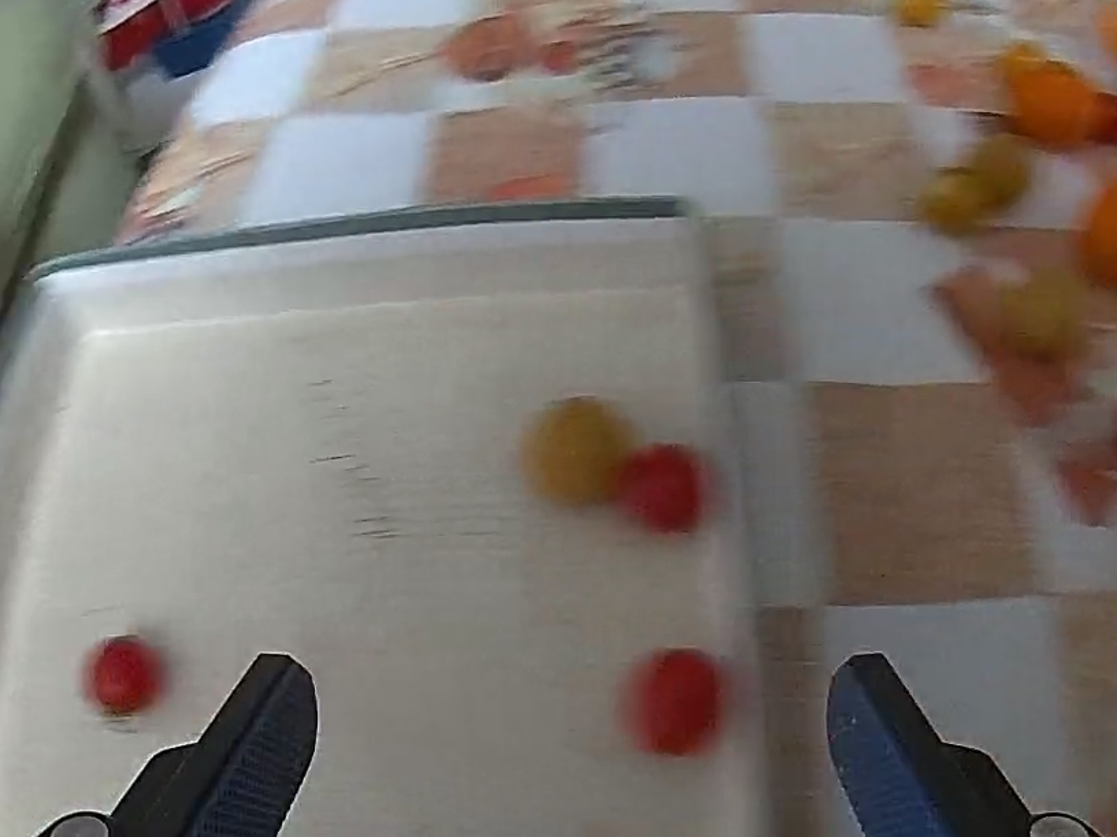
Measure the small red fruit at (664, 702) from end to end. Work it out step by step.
True span ≈ 2.1 cm
Opposite edges: (627, 702), (722, 702)
Span in pixels = 722 - 627 = 95 px
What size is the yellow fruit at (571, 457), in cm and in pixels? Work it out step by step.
True span ≈ 2.7 cm
Opposite edges: (554, 502), (595, 400)
Span in pixels = √((595 - 554)² + (502 - 400)²) = 110 px
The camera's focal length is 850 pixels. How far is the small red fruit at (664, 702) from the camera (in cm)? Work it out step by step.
Distance = focal length × true span / span in pixels = 850 × 2.1 / 95 = 18.8 cm
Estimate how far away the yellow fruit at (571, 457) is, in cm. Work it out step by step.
Distance = focal length × true span / span in pixels = 850 × 2.7 / 110 = 20.9 cm
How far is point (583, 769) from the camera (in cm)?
18.3
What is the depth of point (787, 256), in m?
0.258
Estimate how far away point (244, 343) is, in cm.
25.2
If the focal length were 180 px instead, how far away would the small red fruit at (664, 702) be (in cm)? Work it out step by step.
Distance = focal length × true span / span in pixels = 180 × 2.1 / 95 = 4.0 cm
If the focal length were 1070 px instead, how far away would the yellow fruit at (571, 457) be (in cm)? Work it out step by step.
Distance = focal length × true span / span in pixels = 1070 × 2.7 / 110 = 26.3 cm
